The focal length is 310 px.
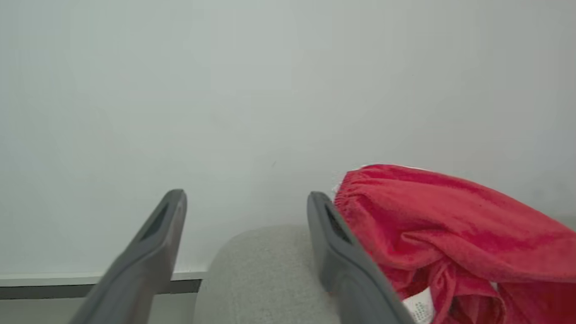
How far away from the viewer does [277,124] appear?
2.032 ft

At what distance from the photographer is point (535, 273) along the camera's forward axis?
225 mm

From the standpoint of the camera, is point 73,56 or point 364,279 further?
point 73,56

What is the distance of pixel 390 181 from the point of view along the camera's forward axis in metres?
0.28

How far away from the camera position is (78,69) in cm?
49.0

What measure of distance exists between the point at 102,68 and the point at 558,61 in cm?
94.1

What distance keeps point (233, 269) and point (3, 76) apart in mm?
505

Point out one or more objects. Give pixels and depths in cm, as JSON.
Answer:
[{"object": "small white tag", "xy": [419, 309], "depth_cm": 24.1}]

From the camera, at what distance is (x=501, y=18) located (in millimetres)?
658

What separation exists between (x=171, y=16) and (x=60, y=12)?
0.574 ft

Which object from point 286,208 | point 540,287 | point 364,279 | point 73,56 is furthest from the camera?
point 286,208

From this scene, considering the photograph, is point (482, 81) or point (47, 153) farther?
point (482, 81)

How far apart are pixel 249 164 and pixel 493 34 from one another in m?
0.56

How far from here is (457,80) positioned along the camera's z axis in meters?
0.69

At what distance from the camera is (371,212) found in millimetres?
271

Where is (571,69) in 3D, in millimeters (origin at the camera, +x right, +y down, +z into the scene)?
(639, -209, 748)

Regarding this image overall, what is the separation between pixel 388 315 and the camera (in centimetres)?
6.4

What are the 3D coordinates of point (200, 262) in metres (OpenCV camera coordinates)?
(-0.204, 0.236, 0.693)
